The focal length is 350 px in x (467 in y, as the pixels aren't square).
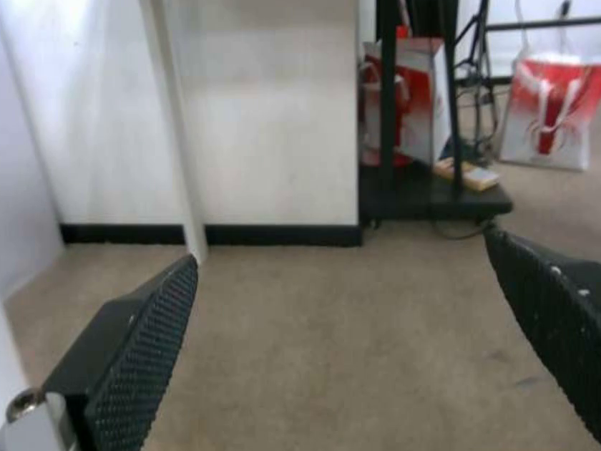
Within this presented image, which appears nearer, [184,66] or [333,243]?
[184,66]

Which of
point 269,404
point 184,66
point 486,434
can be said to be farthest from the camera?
point 184,66

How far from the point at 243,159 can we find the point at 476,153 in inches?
31.72

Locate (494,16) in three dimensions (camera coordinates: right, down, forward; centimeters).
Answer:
(144.1, -116.0, 251.5)

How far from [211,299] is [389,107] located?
58.5 cm

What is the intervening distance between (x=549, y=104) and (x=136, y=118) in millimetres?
1345

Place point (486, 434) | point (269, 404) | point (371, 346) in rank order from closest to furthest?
point (486, 434), point (269, 404), point (371, 346)

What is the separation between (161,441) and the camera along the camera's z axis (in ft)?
1.785

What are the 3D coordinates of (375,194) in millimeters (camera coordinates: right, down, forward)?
(222, -65, 1002)

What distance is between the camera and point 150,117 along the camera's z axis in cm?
91.1

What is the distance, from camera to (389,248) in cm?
92.1

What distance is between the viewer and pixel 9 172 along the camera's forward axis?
0.885m

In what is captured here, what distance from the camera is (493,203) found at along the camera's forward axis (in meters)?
0.915

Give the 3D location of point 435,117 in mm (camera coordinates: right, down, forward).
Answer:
(380, -226, 962)

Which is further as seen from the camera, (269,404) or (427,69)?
(427,69)

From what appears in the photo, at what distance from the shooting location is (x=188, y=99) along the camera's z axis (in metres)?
0.877

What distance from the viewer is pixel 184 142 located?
0.854 meters

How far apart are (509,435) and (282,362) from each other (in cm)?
37.2

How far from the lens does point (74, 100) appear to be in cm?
92.3

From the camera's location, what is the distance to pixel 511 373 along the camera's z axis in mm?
589

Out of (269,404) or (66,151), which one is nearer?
(269,404)

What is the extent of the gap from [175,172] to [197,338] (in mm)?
311

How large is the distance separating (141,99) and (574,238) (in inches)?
46.08
